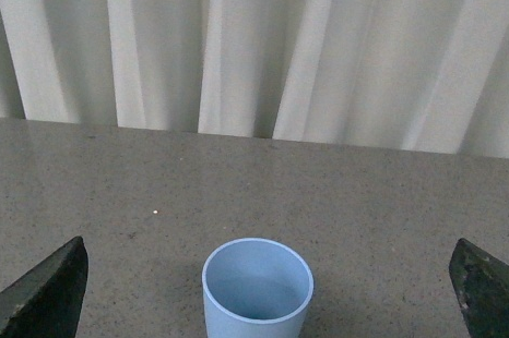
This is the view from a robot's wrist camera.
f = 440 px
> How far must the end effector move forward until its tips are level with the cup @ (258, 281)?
~7.3 inches
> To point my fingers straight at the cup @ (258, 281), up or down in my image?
down
